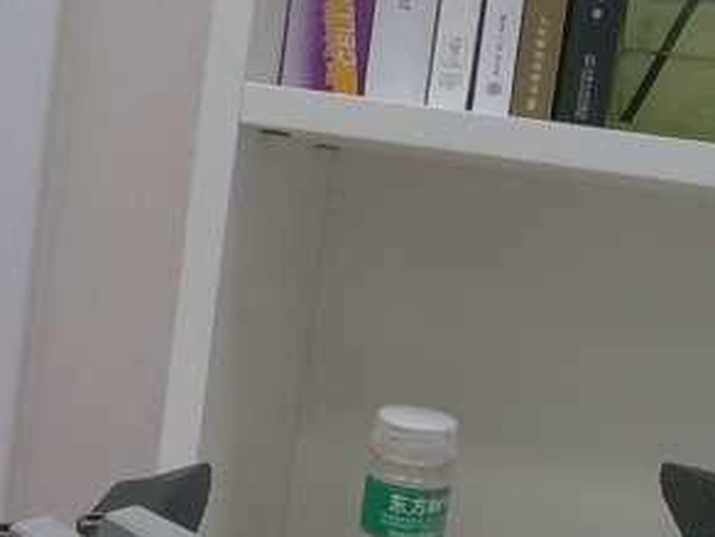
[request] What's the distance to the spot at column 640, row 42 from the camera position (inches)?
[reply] Measured from the camera, the spot at column 640, row 42 is 19.7in away.
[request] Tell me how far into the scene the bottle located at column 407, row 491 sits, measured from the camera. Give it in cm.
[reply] Along the camera's viewing axis, the bottle located at column 407, row 491 is 44.2cm out.
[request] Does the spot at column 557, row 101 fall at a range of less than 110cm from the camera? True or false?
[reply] true
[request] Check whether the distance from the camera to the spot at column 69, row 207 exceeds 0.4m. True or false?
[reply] true
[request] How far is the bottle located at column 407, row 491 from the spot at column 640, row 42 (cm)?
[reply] The Euclidean distance from the bottle located at column 407, row 491 to the spot at column 640, row 42 measures 26.1cm.
